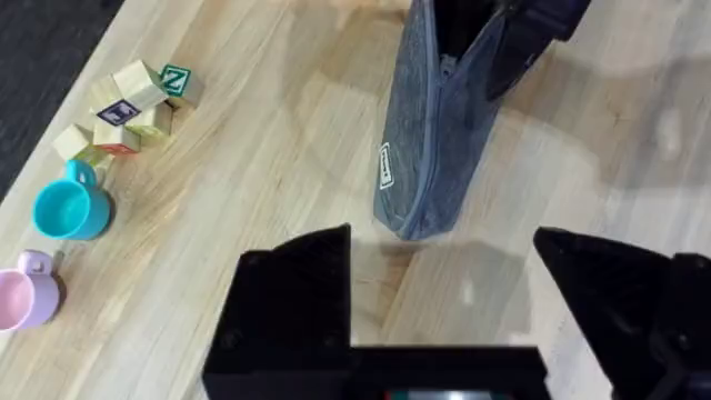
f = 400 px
1. What distance is the small pale label seen at [388, 170] from the camera at?
a: 123.8 centimeters
b: 35.0 centimeters
c: 65.8 centimeters
b
2. How far is the spot at pixel [519, 148] to the small pale label seen at [388, 170]?
a: 13.2 centimeters
b: 7.4 centimeters
a
3. Tell me the distance from the viewpoint to the pink cup seen at [24, 291].
a: 16.4 centimeters
b: 24.4 centimeters
c: 36.4 centimeters
d: 11.0 centimeters
c
4. Is the spot at pixel [549, 337] less than 90 centimeters out from the lens?
a: Yes
b: No
a
